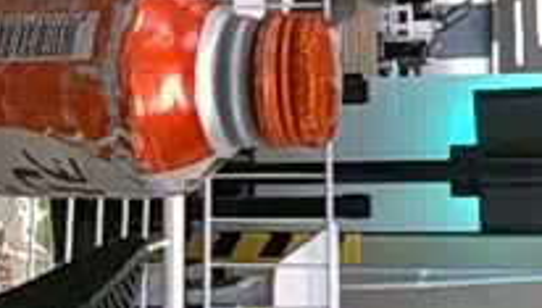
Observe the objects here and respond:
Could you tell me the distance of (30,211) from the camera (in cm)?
39.1

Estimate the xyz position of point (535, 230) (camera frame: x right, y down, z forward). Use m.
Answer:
(0.584, 0.173, 1.204)

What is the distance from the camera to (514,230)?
122.0cm

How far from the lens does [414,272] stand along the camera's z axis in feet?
6.21

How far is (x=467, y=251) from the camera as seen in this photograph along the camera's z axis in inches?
73.17

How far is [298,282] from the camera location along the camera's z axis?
3.788 feet

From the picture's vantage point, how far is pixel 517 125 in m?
1.19

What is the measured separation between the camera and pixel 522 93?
3.949 ft

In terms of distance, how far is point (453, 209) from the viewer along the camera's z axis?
190.4 centimetres

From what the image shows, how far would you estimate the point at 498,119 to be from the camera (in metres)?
1.21
